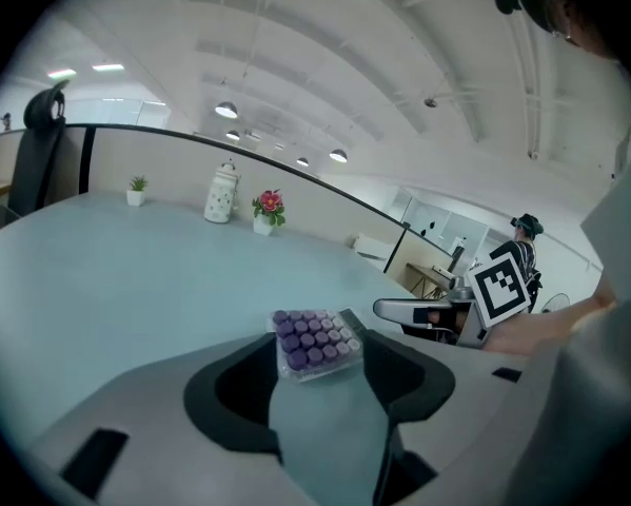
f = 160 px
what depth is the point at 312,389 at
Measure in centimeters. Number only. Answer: 13.7
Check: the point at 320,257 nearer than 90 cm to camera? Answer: yep
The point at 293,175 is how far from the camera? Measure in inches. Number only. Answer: 24.2
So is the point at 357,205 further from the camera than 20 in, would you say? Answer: yep
